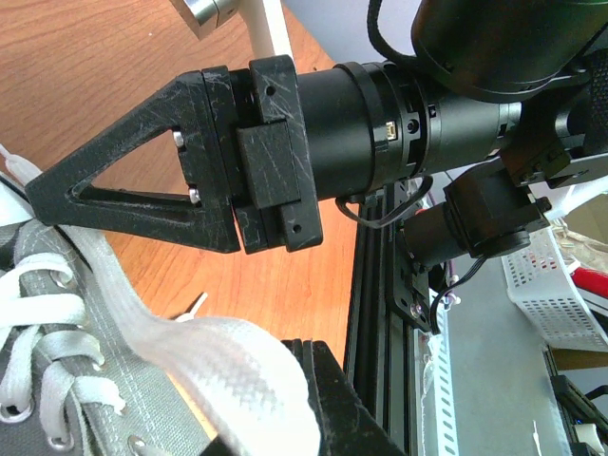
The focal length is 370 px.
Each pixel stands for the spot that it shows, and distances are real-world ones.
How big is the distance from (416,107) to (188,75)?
9.0 centimetres

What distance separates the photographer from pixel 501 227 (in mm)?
337

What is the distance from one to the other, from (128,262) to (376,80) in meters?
0.15

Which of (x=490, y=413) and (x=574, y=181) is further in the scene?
(x=490, y=413)

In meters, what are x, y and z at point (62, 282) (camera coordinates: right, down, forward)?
(-0.083, 0.018, 0.128)

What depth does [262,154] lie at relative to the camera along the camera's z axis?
119mm

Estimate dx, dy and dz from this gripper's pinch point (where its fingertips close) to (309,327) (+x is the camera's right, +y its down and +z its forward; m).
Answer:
(0.006, 0.038, 0.181)

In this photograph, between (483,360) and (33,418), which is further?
(483,360)

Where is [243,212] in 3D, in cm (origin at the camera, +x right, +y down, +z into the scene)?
(-2.0, -0.6, 13.0)

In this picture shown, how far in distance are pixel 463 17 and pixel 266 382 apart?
0.395ft

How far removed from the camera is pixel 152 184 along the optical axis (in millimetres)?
229

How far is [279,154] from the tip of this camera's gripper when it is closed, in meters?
0.06

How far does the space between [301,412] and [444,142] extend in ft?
0.43

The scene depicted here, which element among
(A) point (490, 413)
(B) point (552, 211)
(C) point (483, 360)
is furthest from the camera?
(C) point (483, 360)

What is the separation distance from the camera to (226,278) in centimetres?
24.0

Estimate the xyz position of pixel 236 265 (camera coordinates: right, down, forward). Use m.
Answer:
(-0.043, 0.024, 0.251)

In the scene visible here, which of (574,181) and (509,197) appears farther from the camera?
(509,197)

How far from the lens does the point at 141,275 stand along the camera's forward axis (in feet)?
0.65

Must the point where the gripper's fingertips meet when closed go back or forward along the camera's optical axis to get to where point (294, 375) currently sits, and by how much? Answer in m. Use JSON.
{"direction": "back", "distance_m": 0.026}

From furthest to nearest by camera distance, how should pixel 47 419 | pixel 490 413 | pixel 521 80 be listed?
1. pixel 490 413
2. pixel 521 80
3. pixel 47 419

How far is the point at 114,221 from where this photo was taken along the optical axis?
0.470ft

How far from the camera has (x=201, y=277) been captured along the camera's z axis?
8.93 inches

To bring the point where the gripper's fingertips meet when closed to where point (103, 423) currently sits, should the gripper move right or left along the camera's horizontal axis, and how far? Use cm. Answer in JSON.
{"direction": "left", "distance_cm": 5.9}

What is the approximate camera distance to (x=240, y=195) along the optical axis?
0.450ft

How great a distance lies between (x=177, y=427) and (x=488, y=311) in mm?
559

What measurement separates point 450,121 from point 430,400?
293 mm

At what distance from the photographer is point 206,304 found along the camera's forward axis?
221 millimetres
